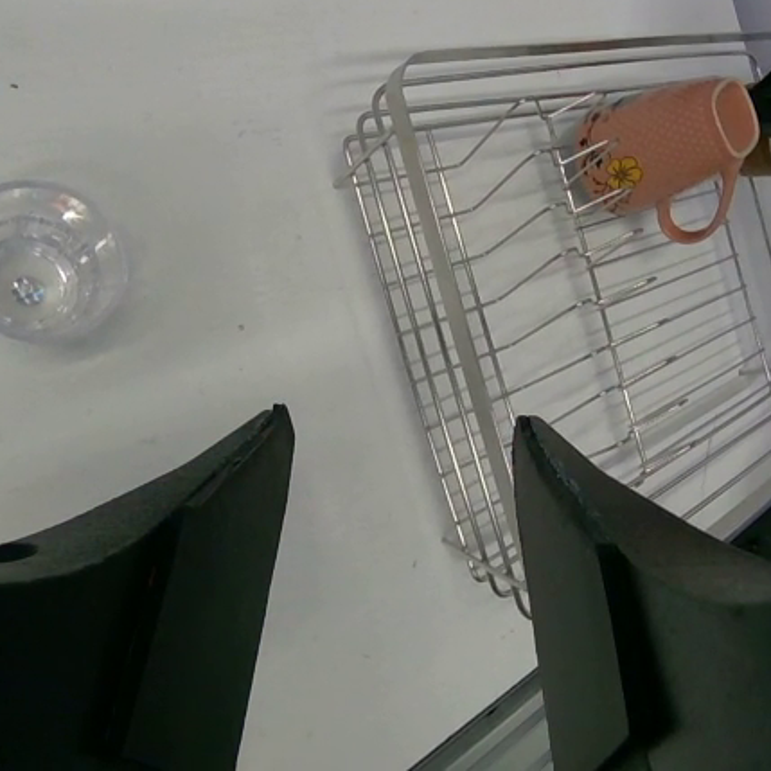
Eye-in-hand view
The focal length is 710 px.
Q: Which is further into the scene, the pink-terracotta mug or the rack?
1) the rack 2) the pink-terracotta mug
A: 1
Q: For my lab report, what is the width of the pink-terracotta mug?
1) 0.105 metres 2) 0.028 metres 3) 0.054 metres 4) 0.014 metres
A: 1
